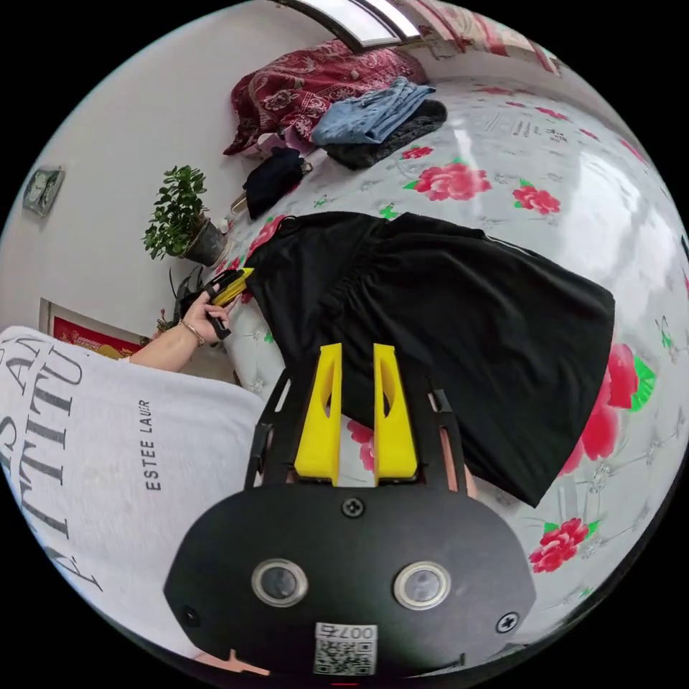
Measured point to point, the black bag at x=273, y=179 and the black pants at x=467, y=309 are 0.904 m apart.
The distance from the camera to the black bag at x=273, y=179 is 0.635 m.
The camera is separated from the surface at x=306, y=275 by 0.375 m.
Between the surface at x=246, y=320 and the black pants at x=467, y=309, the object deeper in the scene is the surface at x=246, y=320.
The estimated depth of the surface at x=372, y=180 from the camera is 0.416 m.
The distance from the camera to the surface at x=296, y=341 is 0.361 m.
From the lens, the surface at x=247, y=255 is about 0.671 m away.
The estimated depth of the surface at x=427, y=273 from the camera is 0.255 m.
